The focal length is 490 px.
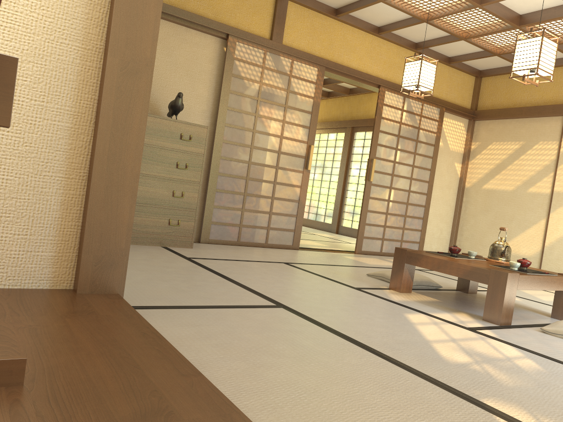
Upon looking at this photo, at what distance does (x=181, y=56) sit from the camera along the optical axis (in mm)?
5069

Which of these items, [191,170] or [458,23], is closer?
[191,170]

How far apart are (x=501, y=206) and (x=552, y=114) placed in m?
1.44

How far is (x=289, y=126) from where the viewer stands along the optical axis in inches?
227

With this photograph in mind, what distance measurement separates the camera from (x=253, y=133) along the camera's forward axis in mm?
5496

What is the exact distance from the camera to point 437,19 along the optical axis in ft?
19.1

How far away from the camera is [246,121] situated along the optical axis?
17.8 ft

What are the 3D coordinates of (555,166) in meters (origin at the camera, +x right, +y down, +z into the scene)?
(3.68, -0.60, 6.56)

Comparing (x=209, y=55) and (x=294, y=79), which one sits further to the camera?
(x=294, y=79)

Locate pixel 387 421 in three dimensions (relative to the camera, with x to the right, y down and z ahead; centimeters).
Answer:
(33, 65, 150)

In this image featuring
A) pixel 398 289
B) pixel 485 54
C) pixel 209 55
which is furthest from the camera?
pixel 485 54

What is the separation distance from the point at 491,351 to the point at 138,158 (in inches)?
77.7

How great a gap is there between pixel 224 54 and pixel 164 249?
7.55 ft

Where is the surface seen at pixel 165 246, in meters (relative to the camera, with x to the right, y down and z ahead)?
(-1.09, 0.33, 4.58)

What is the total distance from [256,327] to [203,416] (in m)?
1.24

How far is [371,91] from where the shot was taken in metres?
9.58

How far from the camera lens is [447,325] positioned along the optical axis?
2.95m

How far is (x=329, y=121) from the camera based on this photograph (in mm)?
10617

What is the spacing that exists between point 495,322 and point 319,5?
4.25 m

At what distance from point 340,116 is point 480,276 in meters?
7.54

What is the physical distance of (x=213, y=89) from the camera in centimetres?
529

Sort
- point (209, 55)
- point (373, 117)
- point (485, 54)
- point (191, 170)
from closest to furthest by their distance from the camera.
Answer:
point (191, 170) → point (209, 55) → point (485, 54) → point (373, 117)

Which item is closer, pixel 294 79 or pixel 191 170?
pixel 191 170
